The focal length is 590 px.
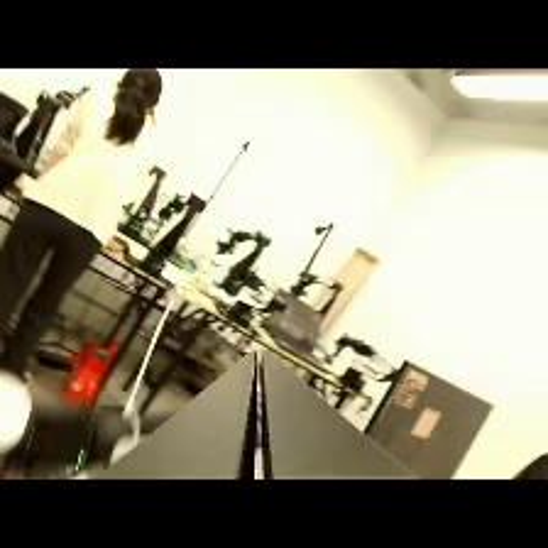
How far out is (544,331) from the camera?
3.640 metres

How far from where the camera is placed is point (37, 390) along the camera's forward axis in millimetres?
2928

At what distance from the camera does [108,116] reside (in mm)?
2287

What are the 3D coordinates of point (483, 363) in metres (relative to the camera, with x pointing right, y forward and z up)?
(1.503, 3.876, -0.528)

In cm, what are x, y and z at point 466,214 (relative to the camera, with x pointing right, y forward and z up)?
(166.4, 464.3, 54.8)

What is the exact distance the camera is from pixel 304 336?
3502mm

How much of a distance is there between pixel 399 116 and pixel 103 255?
357.1 centimetres

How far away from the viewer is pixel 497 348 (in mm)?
3835

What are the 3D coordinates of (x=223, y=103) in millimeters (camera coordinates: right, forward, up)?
(-240, 4481, 1370)

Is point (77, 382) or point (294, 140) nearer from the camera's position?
point (77, 382)

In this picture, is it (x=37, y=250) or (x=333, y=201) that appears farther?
(x=333, y=201)

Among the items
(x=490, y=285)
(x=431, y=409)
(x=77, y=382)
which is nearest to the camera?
(x=431, y=409)

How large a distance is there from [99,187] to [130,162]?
0.173 metres

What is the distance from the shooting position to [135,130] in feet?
7.525

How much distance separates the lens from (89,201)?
7.428ft

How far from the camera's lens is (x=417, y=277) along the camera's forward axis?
15.467 feet

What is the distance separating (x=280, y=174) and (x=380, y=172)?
39.42 inches

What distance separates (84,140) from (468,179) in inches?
138.60

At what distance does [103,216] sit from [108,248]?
267mm

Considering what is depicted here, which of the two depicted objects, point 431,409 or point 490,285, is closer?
point 431,409

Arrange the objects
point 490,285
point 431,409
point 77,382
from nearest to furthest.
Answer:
1. point 431,409
2. point 77,382
3. point 490,285

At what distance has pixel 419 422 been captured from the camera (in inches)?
68.19

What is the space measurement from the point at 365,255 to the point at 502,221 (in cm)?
128.7
